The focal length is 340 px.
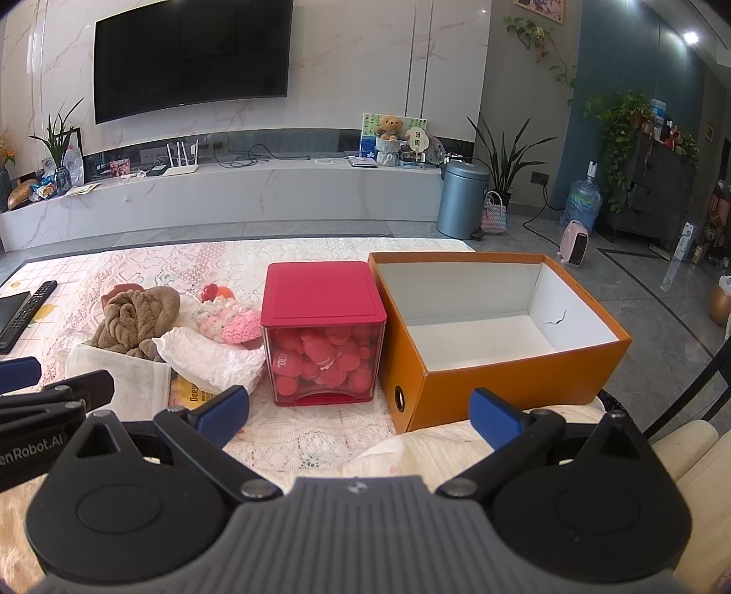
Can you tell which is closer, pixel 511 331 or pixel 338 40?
pixel 511 331

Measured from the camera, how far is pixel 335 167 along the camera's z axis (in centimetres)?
169.6

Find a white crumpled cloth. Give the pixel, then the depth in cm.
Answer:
(205, 354), 33.3 cm

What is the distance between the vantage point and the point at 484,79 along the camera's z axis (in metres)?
1.653

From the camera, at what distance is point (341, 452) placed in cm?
32.4

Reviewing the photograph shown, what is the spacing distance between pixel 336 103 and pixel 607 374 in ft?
6.165

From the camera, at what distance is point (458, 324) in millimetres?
504

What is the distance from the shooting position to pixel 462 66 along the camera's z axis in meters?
1.600

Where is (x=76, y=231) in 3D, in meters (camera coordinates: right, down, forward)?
(-1.807, -0.500, 1.573)

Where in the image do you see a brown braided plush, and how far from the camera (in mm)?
(134,318), 348 mm

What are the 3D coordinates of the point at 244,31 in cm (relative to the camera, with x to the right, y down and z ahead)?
(-60.3, -144.6, 125.8)

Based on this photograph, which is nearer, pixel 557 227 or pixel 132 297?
pixel 132 297

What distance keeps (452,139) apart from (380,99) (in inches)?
20.04

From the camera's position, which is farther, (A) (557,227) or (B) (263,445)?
(A) (557,227)

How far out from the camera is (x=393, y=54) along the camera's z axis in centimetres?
153.2

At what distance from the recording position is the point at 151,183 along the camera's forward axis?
154.1 cm

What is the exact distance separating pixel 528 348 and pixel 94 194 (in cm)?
220.5

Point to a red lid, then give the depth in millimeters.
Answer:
(324, 293), 338 millimeters

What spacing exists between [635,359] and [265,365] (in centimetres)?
140.6

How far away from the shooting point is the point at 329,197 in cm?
177.5
